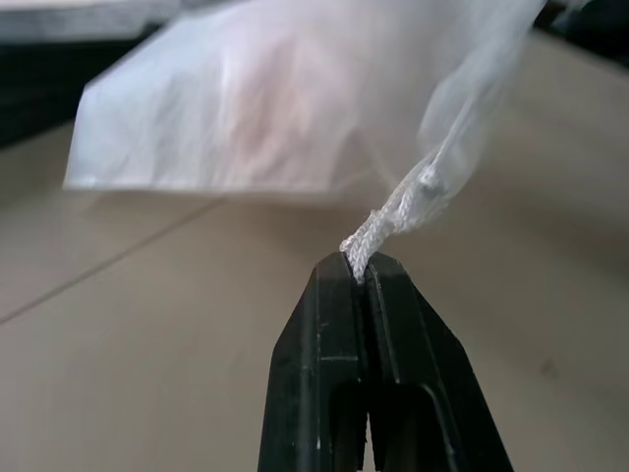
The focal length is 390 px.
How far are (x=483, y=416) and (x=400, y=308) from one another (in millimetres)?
21

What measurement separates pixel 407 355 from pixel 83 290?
0.175 metres

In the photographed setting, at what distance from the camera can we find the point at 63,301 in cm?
17.9

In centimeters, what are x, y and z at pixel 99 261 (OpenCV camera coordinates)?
(-10.8, 1.2, 19.4)

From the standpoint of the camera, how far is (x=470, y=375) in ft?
0.198

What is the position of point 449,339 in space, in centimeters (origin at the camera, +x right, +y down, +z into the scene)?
(2.3, 1.7, 6.5)

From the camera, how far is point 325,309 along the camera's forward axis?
0.224 feet

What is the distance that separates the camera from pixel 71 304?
179mm

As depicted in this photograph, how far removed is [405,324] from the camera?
0.066m

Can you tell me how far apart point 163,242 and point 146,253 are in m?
0.010

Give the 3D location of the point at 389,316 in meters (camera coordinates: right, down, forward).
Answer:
(0.013, 0.014, 0.067)

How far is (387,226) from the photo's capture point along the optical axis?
9.0 cm

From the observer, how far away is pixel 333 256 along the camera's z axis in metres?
0.088

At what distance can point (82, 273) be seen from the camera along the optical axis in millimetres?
189

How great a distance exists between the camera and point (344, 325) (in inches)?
2.57
